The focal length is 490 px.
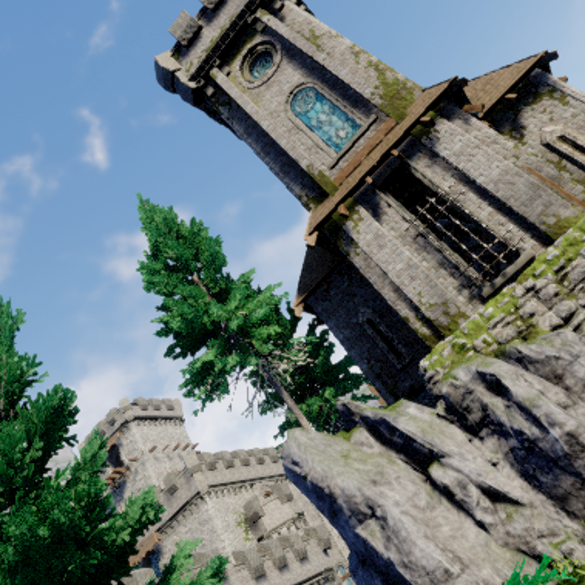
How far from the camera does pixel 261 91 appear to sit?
20.9m

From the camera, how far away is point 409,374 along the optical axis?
18638mm

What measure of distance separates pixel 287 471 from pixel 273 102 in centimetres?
1427

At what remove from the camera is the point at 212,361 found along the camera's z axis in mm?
18453

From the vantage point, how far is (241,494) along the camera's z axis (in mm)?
55847

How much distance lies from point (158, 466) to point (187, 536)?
48.5 feet

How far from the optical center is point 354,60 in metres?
18.8

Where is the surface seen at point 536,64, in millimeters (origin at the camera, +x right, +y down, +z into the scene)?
(8471, -8118, 17611)

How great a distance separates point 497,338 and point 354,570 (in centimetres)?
697

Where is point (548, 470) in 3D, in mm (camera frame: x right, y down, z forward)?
(4840, 3316, 10662)

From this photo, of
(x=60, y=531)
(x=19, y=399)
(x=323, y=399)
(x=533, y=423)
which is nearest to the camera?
(x=60, y=531)

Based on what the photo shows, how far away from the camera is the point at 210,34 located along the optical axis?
2271 cm

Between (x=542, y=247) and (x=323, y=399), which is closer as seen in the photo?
(x=542, y=247)

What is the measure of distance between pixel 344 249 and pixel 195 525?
144 feet

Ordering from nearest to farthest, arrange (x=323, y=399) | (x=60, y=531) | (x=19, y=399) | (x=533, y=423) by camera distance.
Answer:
(x=60, y=531)
(x=19, y=399)
(x=533, y=423)
(x=323, y=399)

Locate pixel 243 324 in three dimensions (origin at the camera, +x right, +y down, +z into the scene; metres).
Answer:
(-1.85, 1.07, 17.81)

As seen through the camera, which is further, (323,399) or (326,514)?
(323,399)

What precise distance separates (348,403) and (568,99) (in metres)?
12.7

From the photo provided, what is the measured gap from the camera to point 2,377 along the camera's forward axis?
317 inches

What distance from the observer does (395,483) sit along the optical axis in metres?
12.7

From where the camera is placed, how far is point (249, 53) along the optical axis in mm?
21913

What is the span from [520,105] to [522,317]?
29.0ft

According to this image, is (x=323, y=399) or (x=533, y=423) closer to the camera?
(x=533, y=423)
